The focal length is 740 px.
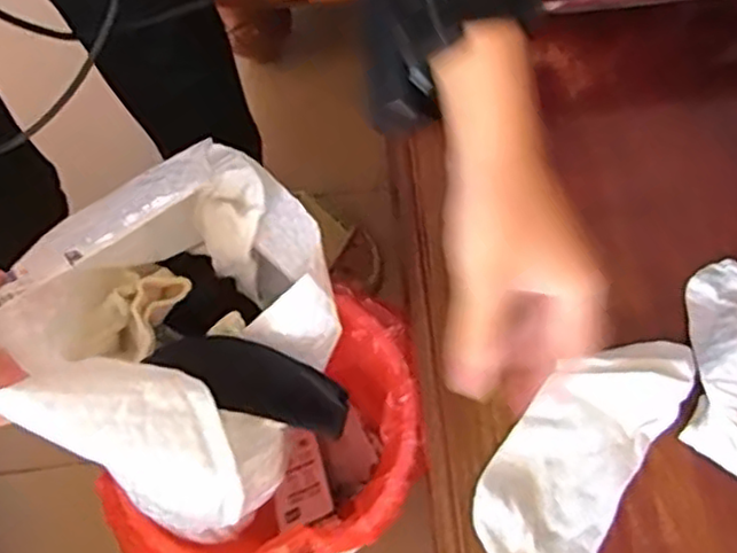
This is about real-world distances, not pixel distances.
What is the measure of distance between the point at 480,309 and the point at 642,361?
17.3cm

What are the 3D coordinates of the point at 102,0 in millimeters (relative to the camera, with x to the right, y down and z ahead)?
(-162, -169, 473)

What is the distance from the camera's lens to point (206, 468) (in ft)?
1.160

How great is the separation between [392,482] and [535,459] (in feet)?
0.543

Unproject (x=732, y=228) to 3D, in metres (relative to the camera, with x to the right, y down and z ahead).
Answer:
(0.259, -0.034, 0.502)

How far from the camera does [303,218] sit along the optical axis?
1.367 ft

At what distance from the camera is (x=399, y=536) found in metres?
0.790

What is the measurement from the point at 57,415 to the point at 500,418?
25.4 cm

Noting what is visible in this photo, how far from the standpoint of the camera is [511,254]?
315mm

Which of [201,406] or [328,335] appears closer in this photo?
[201,406]

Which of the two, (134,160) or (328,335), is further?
(134,160)

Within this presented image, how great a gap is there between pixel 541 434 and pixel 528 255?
0.574 feet

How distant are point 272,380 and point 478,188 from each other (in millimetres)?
154

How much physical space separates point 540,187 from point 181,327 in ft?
0.873

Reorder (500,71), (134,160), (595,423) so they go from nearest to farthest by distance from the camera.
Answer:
1. (500,71)
2. (595,423)
3. (134,160)

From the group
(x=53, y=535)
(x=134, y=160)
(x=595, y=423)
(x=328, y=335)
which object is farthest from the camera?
(x=134, y=160)

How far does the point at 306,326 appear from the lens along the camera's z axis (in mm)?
400

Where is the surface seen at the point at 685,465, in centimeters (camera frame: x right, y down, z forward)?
(19.8, 11.8, 44.5)

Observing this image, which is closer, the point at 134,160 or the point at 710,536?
the point at 710,536

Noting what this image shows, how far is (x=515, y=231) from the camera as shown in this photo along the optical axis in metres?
0.313

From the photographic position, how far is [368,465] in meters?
0.750

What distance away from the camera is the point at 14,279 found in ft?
1.032

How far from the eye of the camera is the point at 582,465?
441 mm
